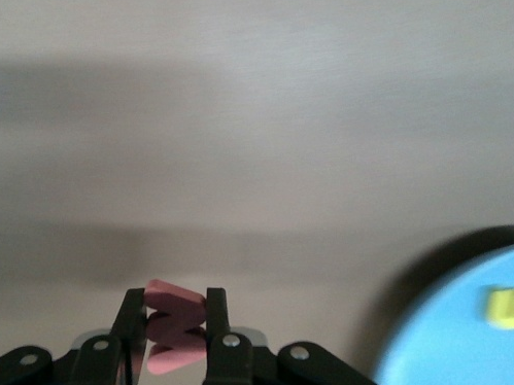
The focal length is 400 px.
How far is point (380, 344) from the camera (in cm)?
24.4
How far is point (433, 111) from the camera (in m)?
0.216
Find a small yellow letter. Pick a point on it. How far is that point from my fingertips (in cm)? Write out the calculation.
Where the fingertips would meet: at (175, 308), depth ~ 16.4 cm
Small yellow letter: at (506, 306), depth ~ 22.8 cm
Ahead = object depth - fingertip depth = 22.8 - 16.4 = 6.4 cm
Right of the fingertips ~ 18.7 cm
Down from the fingertips ~ 2.3 cm
Straight-line distance = sqrt(ahead**2 + right**2 + down**2) = sqrt(6.4**2 + 18.7**2 + 2.3**2) = 19.9 cm
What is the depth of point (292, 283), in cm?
23.1
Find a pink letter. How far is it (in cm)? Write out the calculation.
Position in the image: (174, 327)
Opposite edges: (174, 285), (174, 369)
Size in pixels = 369 - 285 = 84 px
True size ~ 3.1 cm
Distance from the camera = focal length * true size / size in pixels = 400 * 3.1 / 84 = 14.8 cm
